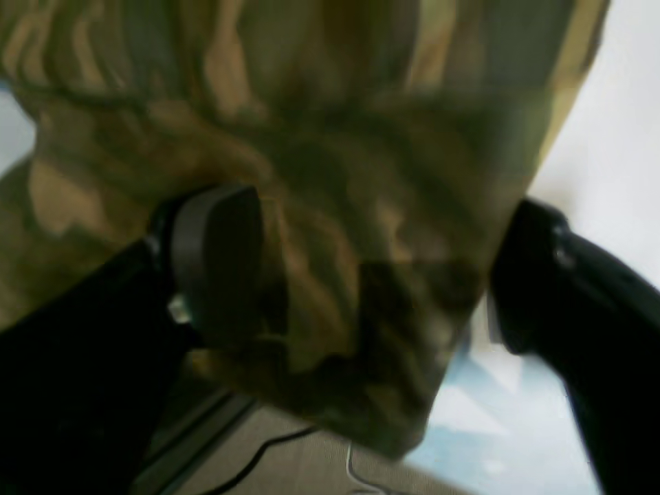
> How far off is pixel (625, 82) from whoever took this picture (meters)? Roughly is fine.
0.09m
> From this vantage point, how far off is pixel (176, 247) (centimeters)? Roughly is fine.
8cm
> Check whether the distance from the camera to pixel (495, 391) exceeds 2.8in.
yes
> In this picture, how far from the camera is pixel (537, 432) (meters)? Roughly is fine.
0.11m
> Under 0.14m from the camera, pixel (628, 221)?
yes
